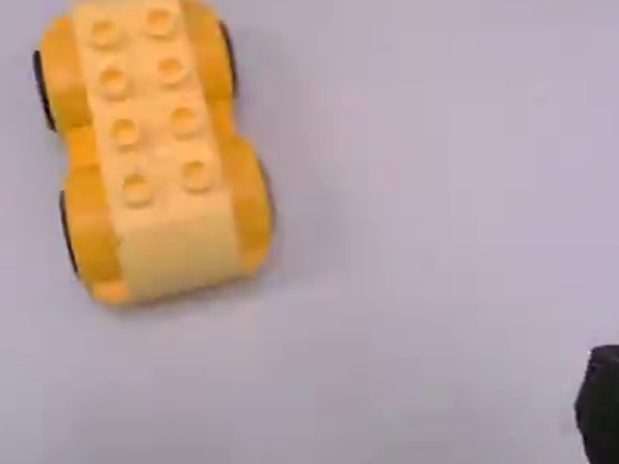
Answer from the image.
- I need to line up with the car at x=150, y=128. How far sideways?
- Something like 1.2 inches to the left.
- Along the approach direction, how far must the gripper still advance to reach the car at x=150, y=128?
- That'd be 3.7 inches.
